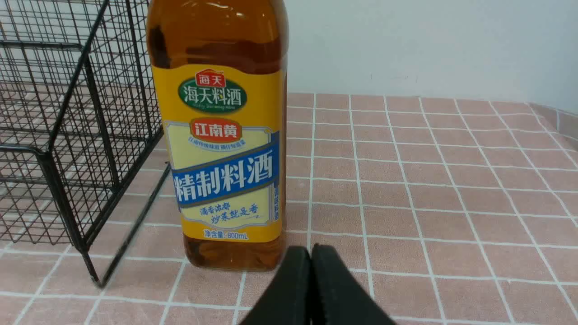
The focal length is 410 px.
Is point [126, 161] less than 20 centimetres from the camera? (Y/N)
N

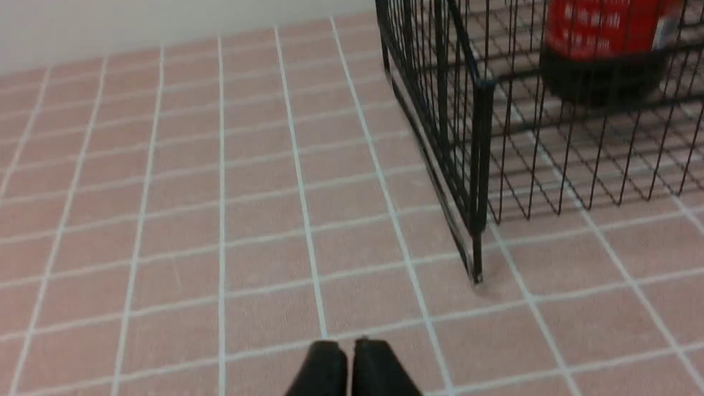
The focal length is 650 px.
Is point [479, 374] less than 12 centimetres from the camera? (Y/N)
N

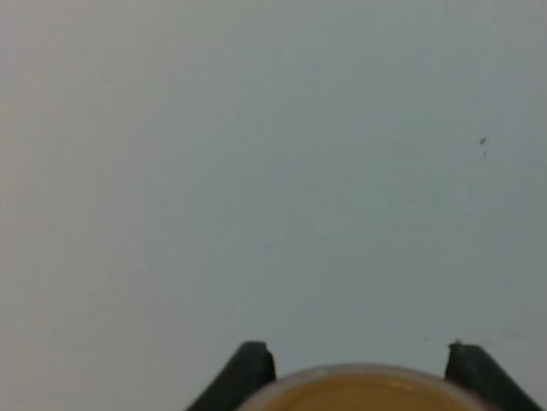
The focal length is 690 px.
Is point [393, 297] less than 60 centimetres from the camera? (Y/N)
Y

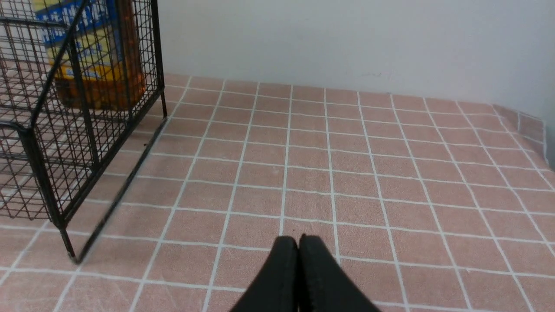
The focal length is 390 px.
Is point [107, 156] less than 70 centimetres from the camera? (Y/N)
Y

